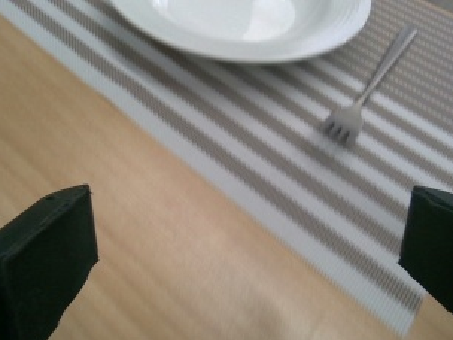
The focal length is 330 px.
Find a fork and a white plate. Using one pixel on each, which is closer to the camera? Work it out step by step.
Fork: pixel (344, 121), depth ~ 21.9 cm
White plate: pixel (261, 32), depth ~ 26.3 cm
Comparison: 21.9 < 26.3
Closer to the camera: fork
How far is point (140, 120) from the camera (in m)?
0.217
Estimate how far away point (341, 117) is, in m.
0.221
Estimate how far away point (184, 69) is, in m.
0.245
